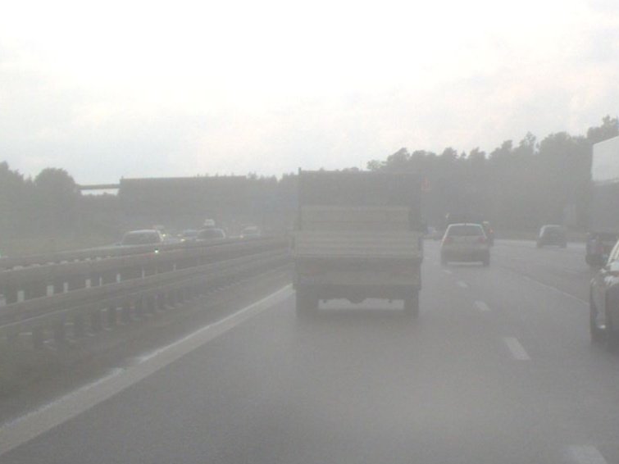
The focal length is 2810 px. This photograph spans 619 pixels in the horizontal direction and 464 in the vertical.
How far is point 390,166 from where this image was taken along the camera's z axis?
44979mm

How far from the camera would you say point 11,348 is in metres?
27.1

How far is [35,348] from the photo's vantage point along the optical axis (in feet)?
88.9

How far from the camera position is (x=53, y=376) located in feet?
84.8

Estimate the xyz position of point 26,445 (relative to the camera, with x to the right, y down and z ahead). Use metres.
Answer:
(-1.87, 1.40, 18.63)

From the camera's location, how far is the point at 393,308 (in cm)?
4262

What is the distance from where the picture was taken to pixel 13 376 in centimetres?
2405

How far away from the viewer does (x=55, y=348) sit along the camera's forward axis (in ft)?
91.1

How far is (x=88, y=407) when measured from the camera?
22.6m

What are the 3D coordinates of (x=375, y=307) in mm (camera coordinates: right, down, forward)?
(1007, 1149, 42627)

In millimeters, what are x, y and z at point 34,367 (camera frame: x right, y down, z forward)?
(-2464, 1204, 25285)

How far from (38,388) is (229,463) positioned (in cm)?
704

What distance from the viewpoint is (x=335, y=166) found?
45031 mm
